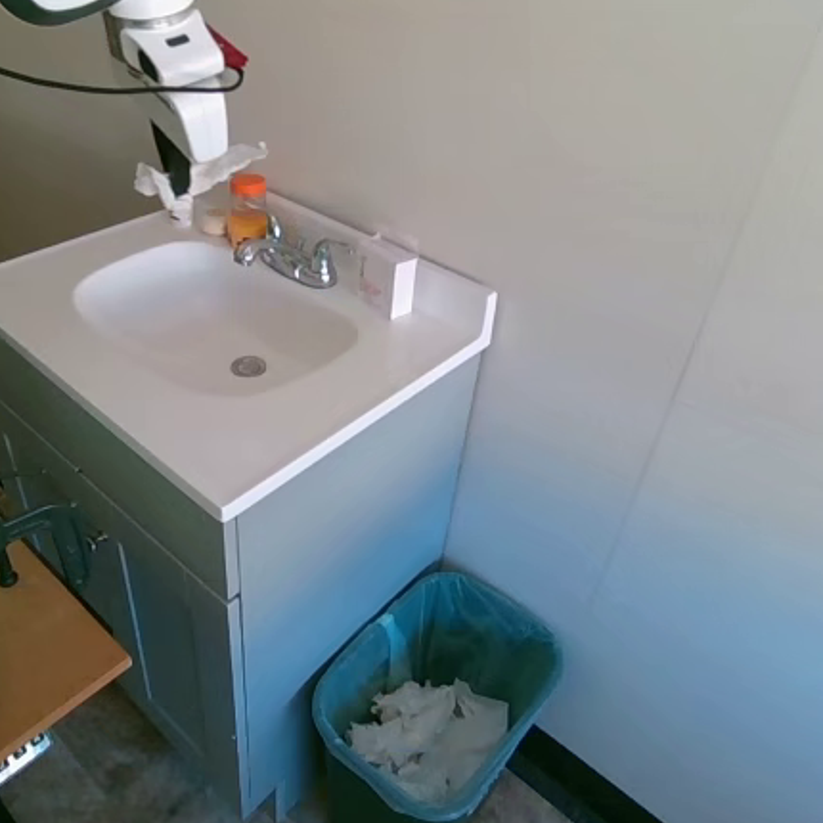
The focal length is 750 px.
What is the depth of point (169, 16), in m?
0.68
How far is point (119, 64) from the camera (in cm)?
79.7
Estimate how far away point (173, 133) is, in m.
0.75
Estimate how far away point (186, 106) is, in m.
0.69
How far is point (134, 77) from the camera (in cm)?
77.4
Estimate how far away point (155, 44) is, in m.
0.68
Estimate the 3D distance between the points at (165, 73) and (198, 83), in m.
0.04
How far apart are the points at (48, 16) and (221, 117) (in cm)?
16.9
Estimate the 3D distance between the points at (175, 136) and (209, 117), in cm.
5.4
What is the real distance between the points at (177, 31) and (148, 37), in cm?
2.7
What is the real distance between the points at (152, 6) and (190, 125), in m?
0.10
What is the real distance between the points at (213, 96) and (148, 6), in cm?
9.2
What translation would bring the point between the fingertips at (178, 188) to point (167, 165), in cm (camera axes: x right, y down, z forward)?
-0.5, -1.6, -3.8
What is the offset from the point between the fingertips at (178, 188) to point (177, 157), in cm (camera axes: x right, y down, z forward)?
0.8, -2.1, -4.9
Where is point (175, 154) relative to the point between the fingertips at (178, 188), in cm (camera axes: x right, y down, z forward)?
0.7, -2.4, -5.5
